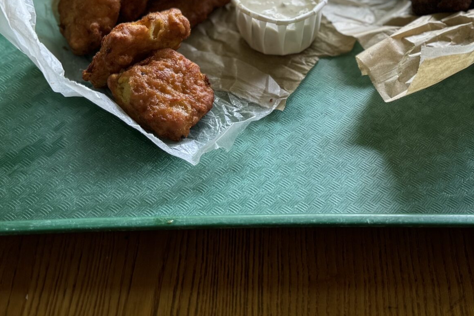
How much distance lies between the green plastic tray at 301,158 and the fried dough ball at 136,44, point to point?
(1) 20.8 cm (2) 10.2 cm (3) 42.2 cm (4) 5.0 cm

2

Find the depth of the green plastic tray at 301,158.
(1) 92.7 cm (2) 27.9 cm (3) 50.8 cm (4) 169.1 cm

3

How far is the fried dough ball at 136,44 from me, looking through this camera?
(1) 53.7 cm (2) 16.9 cm (3) 36.5 cm (4) 24.8 cm

1

In this picture, how far from the camera is the white fluted ramekin at 280,27?
(1) 55.7 cm (2) 484.6 cm (3) 235.7 cm (4) 114.6 cm

1

